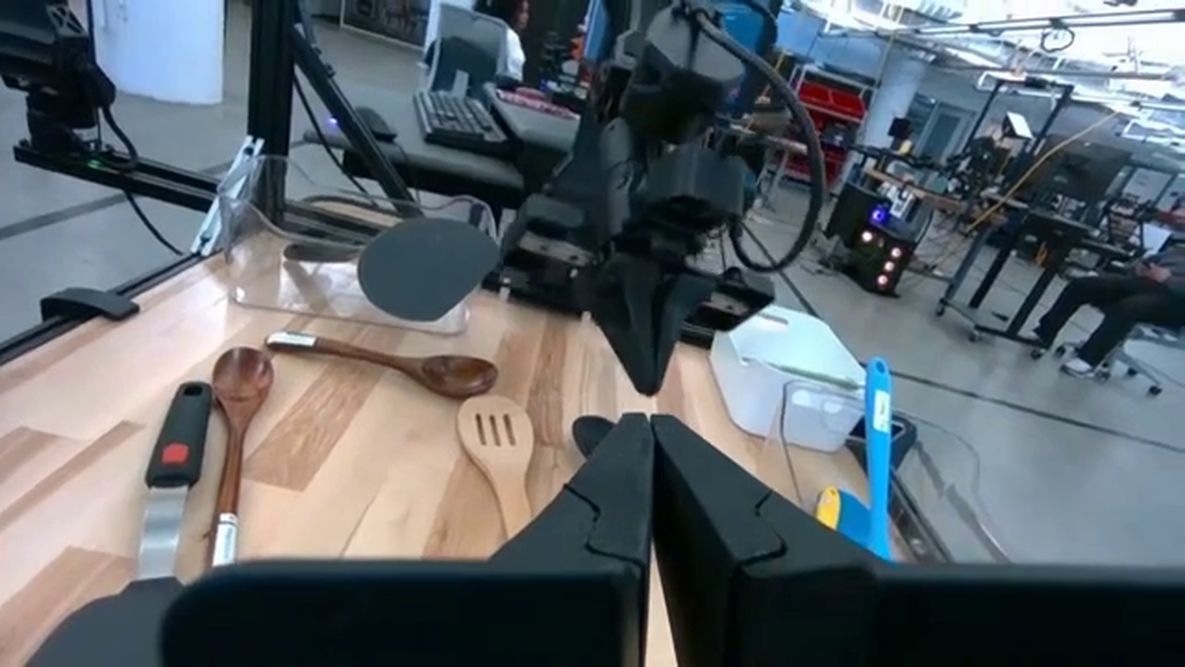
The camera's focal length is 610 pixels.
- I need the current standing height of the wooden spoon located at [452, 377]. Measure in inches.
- Around 0.9 inches
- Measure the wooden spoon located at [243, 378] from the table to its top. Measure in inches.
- Around 0.7 inches
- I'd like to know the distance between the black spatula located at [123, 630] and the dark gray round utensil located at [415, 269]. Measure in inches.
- Around 13.1 inches
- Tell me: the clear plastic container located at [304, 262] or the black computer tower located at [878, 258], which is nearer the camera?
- The clear plastic container
